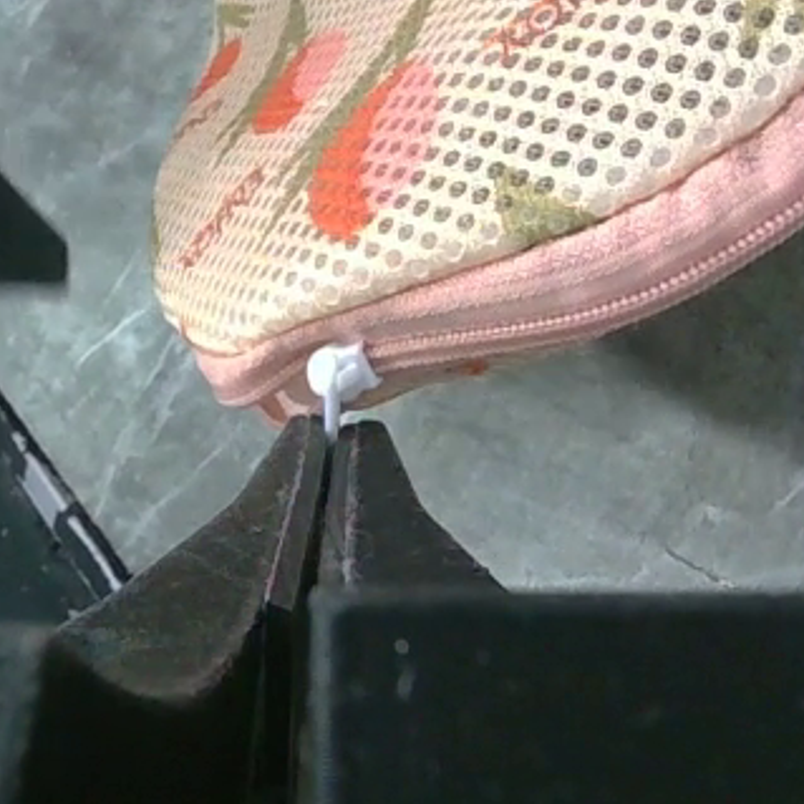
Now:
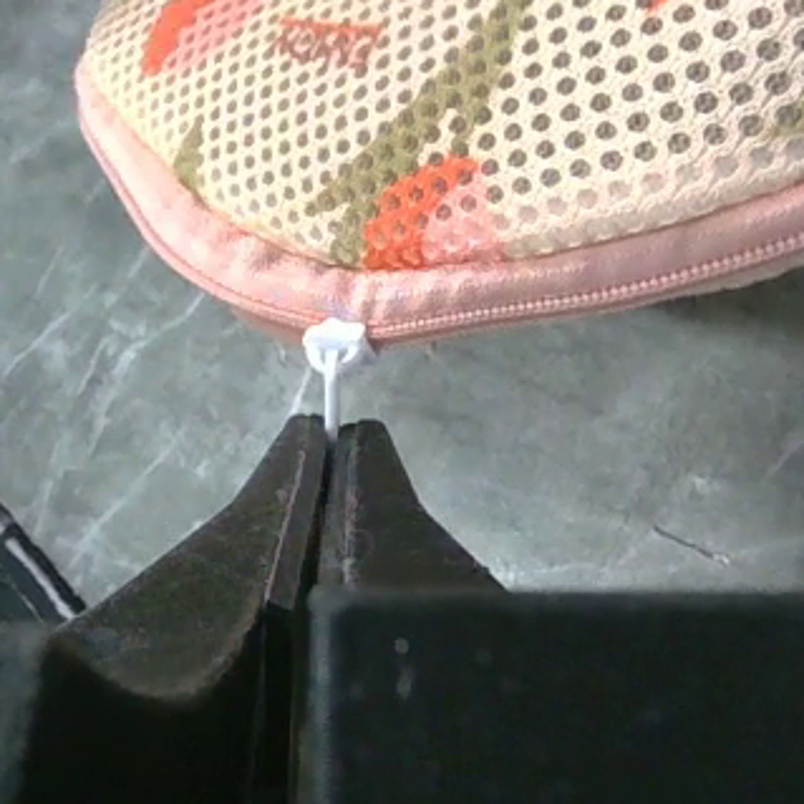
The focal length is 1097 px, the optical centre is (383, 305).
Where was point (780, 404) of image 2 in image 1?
[791, 444]
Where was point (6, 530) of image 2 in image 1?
[68, 508]
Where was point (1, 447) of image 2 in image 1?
[70, 430]
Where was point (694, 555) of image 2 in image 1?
[701, 578]
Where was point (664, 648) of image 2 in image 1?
on the gripper
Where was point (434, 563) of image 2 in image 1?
on the gripper
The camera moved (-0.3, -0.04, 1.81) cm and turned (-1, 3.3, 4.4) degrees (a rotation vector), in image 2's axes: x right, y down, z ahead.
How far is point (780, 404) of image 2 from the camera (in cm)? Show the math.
In image 1: (791, 444)
Lens distortion: small
Corrected for the turn = (791, 444) rotated by (1, -3.3, -4.4) degrees = (728, 393)
Shift in x = 728 - 780 = -52 px
Pixels from centre = 728 - 383 = 345 px
Depth = (focal length × move right - pixels from centre × move ahead) / shift = (1097 × (-0.3) - 345 × 1.81) / (-52) = (-329.1 - 624.45) / (-52) = -953.55 / (-52) = 18.3 cm
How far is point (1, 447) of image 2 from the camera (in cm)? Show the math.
In image 1: (70, 430)
Lens distortion: small
Corrected for the turn = (70, 430) rotated by (1, -3.3, -4.4) degrees = (11, 439)
Shift in x = 11 - 1 = 10 px
Pixels from centre = 11 - 383 = -372 px
Depth = (focal length × move right - pixels from centre × move ahead) / shift = (1097 × (-0.3) - (-372) × 1.81) / 10 = (-329.1 - (-673.32)) / 10 = 344.22 / 10 = 34.4 cm
